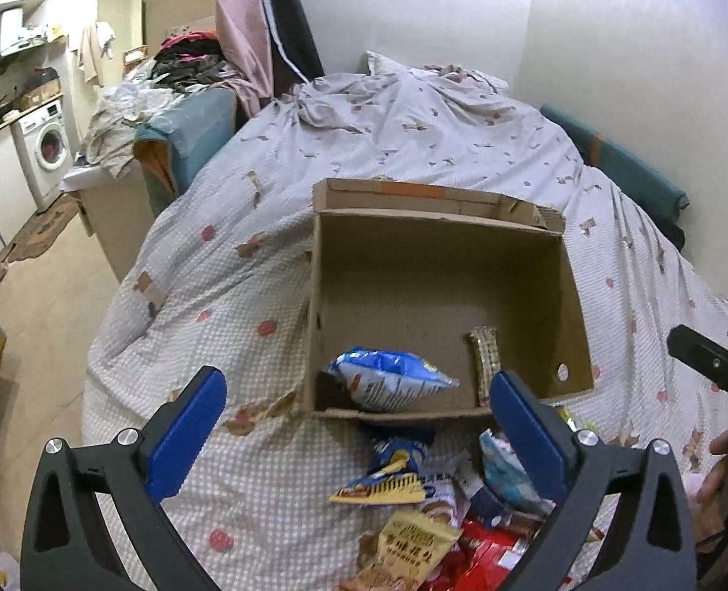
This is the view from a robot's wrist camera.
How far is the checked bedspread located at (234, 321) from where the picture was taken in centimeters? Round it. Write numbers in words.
Thirty-six centimetres
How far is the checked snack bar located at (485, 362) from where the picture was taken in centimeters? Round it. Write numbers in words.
Thirty-three centimetres
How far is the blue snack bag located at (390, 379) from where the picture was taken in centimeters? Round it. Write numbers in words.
Twenty-four centimetres
